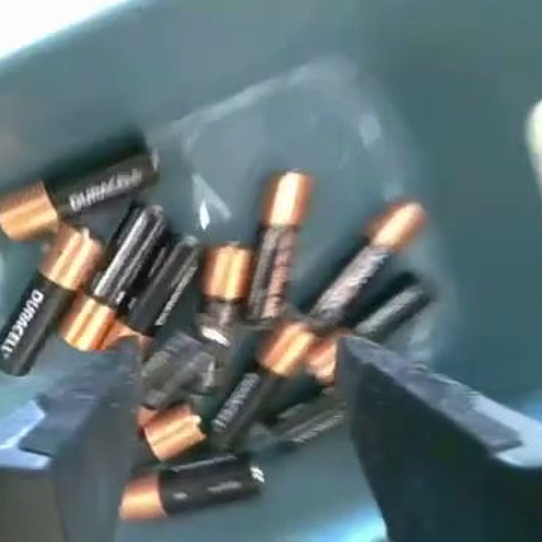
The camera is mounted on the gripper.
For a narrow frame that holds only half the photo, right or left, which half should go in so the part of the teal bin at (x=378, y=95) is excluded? left
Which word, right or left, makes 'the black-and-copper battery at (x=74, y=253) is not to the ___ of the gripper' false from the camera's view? left
